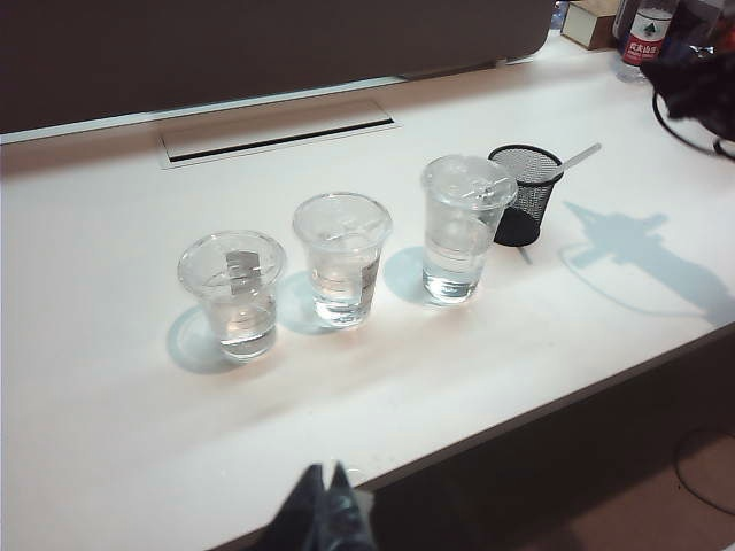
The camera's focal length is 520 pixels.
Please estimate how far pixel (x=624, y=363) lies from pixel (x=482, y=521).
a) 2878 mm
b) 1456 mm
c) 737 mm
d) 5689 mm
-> c
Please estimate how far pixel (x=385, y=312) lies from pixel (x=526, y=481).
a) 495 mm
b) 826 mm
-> b
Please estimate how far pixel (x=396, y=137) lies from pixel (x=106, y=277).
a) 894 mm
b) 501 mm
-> b
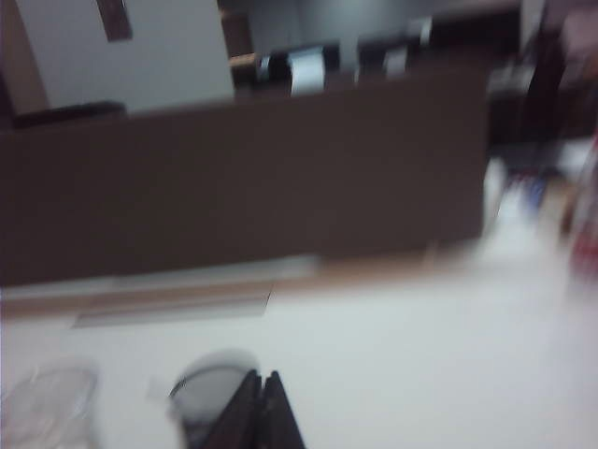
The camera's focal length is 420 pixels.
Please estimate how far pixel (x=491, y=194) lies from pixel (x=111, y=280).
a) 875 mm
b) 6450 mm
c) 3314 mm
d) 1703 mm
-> a
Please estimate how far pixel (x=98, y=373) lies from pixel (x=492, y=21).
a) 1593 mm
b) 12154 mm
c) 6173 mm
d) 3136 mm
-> d
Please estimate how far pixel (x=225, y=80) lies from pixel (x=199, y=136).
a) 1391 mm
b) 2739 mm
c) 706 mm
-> a
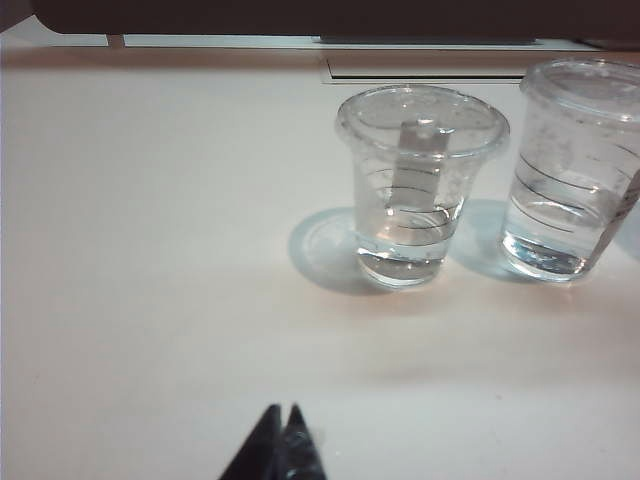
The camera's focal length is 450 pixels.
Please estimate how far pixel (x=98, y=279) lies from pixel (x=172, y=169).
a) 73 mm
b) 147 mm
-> b
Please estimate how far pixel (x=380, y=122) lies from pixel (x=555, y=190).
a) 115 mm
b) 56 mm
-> a
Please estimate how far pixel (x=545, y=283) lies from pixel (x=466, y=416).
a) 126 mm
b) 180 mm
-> a
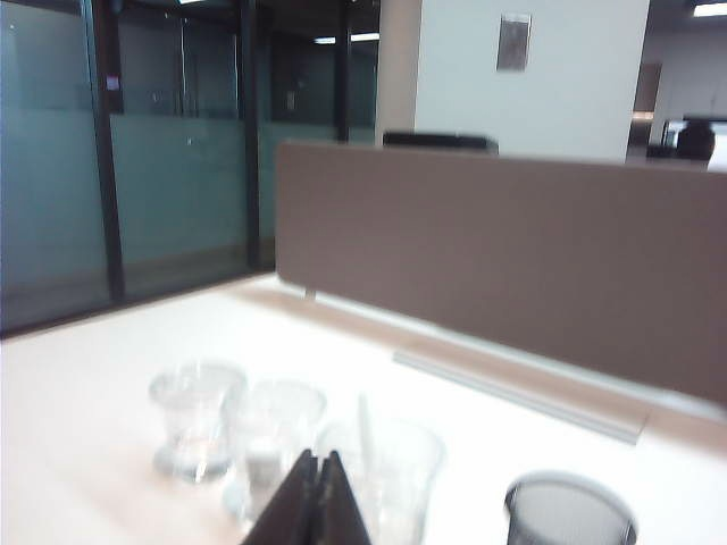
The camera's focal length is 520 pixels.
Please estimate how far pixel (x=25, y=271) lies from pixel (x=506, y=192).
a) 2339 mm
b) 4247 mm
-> a
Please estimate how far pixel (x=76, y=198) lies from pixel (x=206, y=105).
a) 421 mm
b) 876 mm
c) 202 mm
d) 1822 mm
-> b
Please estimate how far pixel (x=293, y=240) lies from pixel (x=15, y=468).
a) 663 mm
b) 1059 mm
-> a
